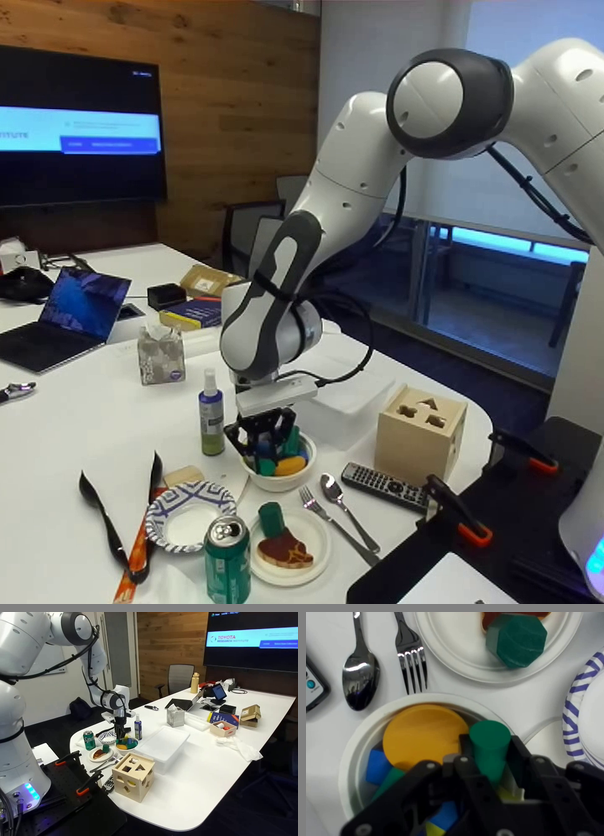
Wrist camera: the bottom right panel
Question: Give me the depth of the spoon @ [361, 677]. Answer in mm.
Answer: 201 millimetres

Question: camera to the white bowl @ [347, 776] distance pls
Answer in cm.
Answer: 17.9 centimetres

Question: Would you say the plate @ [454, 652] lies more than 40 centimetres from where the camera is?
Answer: nope

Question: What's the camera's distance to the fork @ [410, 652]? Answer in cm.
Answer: 21.4 centimetres

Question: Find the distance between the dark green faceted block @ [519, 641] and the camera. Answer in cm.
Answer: 17.0 centimetres

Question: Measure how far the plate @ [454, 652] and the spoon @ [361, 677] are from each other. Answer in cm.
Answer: 8.7 centimetres

